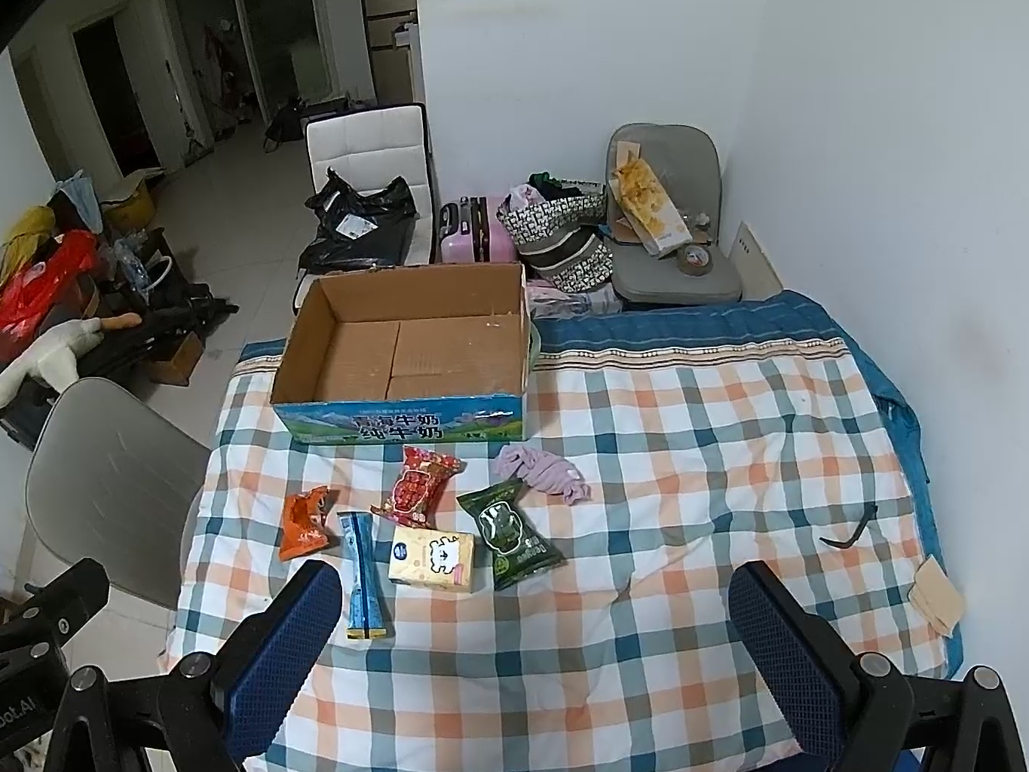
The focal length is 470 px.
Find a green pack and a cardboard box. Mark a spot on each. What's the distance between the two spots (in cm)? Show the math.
Green pack: pixel (519, 552), depth ≈ 50.1 cm
Cardboard box: pixel (410, 352), depth ≈ 69.0 cm
Difference across the image ≈ 30.7 cm
Depth difference = 69.0 - 50.1 = 18.9 cm
Straight-line distance = sqrt(difference across the image^2 + depth difference^2) = sqrt(30.7^2 + 18.9^2) = 36.1 cm
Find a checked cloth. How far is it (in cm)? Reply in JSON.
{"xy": [720, 440], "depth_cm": 60.5}
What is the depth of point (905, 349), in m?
0.625
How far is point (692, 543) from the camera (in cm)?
53.7
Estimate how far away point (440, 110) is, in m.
1.128
